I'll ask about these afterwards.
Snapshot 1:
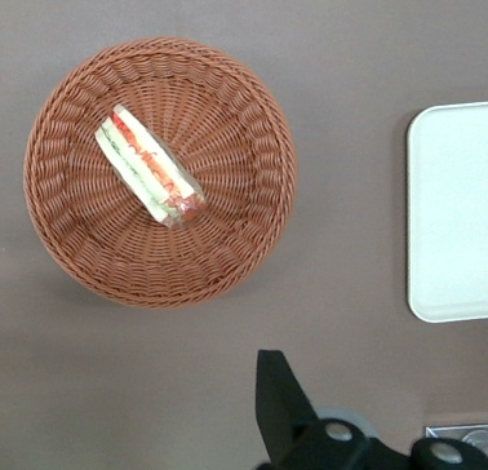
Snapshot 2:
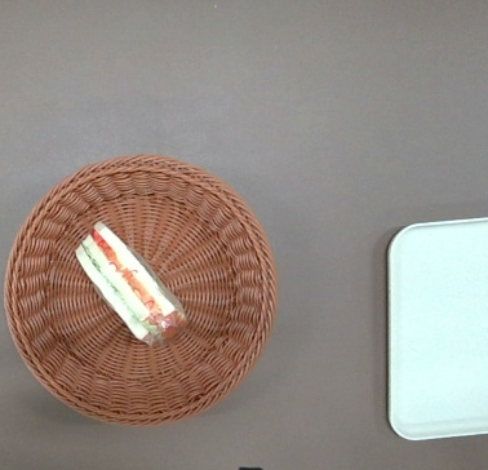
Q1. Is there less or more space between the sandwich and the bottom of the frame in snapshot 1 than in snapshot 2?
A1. More.

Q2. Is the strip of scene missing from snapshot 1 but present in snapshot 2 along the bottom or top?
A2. Top.

